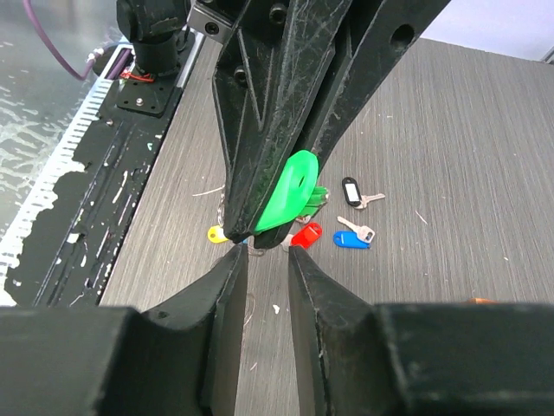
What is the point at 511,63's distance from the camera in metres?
0.68

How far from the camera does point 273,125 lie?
0.10m

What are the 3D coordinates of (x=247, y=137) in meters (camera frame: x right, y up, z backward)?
(-0.009, 0.028, -0.126)

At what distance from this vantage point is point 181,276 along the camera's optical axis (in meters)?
0.39

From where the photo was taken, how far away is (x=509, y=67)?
66.8 centimetres

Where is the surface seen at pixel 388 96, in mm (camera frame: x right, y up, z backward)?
(199, 198, -582)

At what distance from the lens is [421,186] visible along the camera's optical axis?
1.626ft

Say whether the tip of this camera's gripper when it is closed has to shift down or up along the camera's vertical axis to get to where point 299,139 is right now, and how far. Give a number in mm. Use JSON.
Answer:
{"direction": "up", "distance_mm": 41}

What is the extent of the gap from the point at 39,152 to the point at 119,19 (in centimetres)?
20.6

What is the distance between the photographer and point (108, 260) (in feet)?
1.27

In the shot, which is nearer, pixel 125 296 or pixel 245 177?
pixel 245 177

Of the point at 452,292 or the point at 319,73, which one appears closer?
the point at 319,73

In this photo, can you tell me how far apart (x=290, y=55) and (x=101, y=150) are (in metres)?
0.43

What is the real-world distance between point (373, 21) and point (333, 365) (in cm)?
9.5

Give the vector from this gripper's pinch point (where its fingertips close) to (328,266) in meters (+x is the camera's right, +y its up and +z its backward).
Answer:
(0.071, -0.049, -0.269)

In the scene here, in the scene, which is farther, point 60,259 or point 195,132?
point 195,132

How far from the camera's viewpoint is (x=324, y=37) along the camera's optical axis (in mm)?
98

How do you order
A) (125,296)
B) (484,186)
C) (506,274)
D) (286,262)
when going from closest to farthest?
(125,296) → (286,262) → (506,274) → (484,186)

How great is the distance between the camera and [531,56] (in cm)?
74.2

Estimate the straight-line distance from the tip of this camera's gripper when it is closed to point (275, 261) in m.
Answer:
0.27

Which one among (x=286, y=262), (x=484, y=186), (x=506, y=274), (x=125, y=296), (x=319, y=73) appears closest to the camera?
(x=319, y=73)

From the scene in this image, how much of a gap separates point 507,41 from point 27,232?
0.94m

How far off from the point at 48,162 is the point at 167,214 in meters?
0.17

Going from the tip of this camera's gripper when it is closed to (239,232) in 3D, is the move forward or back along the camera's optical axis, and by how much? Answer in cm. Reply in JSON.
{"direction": "back", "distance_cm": 3.7}

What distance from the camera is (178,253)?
403 mm

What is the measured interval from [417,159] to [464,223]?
11.6 cm

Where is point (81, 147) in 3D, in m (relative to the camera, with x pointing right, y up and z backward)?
(-0.256, 0.086, -0.454)
